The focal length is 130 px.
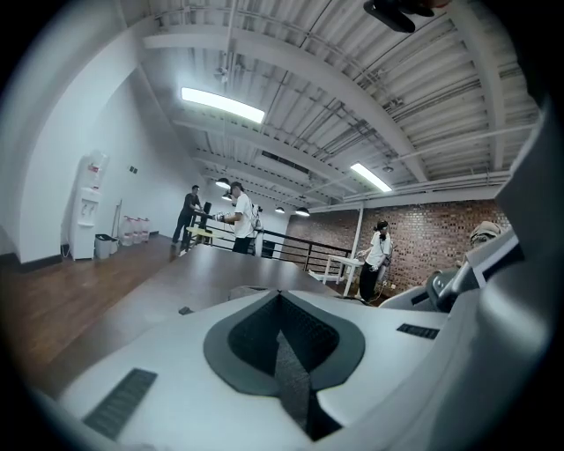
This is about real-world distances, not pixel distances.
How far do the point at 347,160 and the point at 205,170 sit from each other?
5.23 metres

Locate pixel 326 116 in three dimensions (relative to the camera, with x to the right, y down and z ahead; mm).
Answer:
(805, -1787, 1817)

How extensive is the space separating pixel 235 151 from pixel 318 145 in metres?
2.49

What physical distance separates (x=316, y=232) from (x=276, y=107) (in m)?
4.88

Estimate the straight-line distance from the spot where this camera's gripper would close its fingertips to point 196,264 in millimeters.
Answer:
623

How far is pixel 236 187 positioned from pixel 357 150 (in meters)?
2.56

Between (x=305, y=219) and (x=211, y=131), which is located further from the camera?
(x=305, y=219)

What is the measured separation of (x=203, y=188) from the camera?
506.5 centimetres

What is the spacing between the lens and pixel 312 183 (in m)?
4.16

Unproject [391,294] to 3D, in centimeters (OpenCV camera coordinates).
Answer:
(276.6, 177.2, 243.0)

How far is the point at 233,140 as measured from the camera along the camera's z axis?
3.14 metres

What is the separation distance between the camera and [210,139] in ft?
10.52

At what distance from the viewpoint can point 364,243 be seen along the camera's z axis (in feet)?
11.95

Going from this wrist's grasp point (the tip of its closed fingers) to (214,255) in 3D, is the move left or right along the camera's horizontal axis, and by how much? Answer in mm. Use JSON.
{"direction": "left", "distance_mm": 428}

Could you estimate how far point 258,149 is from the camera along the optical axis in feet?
11.15

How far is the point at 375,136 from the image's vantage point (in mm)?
1821

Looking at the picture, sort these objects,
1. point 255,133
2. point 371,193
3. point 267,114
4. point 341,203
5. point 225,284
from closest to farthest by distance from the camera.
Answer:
point 225,284, point 267,114, point 255,133, point 371,193, point 341,203

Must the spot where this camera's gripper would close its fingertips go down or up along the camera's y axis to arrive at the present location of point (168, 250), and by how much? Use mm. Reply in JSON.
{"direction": "down", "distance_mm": 553}

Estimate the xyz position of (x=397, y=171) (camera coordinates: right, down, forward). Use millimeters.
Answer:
(2902, -1250, 2472)

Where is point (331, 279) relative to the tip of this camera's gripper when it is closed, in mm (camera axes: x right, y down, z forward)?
(1439, 1510, 3203)

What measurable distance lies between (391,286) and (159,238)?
605.8 cm

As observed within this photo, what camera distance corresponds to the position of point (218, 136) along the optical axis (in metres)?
3.06

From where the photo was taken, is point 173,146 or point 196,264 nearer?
point 196,264

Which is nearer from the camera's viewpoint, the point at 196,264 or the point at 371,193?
the point at 196,264

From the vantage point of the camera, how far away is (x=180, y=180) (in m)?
3.38

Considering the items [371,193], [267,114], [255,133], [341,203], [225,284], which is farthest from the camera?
[341,203]

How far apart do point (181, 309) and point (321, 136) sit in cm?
309.1
